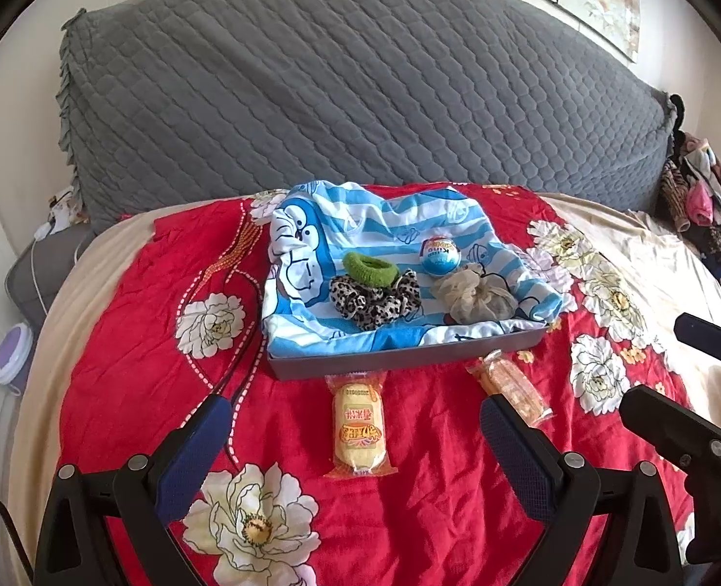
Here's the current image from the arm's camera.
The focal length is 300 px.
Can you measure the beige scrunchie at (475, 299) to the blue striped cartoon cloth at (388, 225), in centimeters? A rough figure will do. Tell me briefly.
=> approx 17 cm
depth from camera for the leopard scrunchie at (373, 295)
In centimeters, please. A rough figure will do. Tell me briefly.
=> Depth: 33 cm.
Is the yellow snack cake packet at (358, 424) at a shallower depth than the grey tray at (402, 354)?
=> yes
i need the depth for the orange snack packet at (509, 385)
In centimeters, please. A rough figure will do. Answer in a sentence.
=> I'd say 25 cm.
